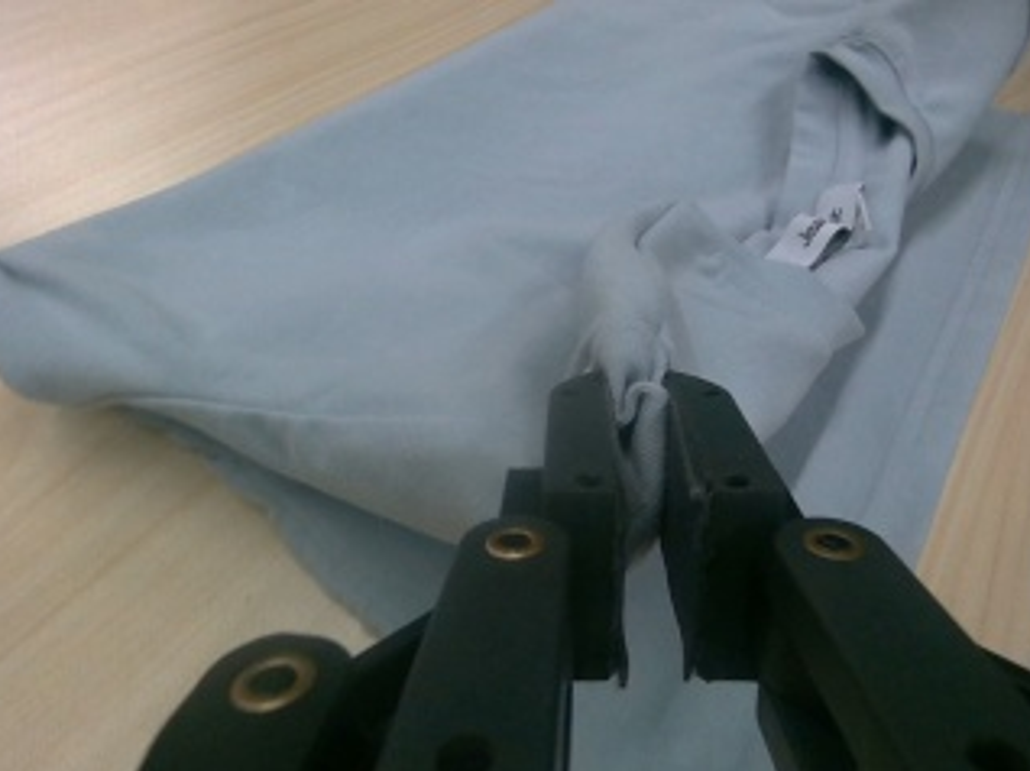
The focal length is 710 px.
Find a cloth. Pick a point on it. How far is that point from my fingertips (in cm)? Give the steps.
Where the fingertips would meet: at (627, 435), depth: about 11.4 cm
Cloth: at (513, 228), depth: about 23.0 cm
Forward = object depth - fingertip depth = 23.0 - 11.4 = 11.6 cm
Right of the fingertips: about -2.7 cm
Down from the fingertips: about -6.0 cm
Straight-line distance = sqrt(forward^2 + right^2 + down^2) = sqrt(11.6^2 + (-2.7)^2 + (-6.0)^2) = 13.3 cm
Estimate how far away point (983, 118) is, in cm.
34.4
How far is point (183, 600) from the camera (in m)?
0.158
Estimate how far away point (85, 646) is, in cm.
15.0
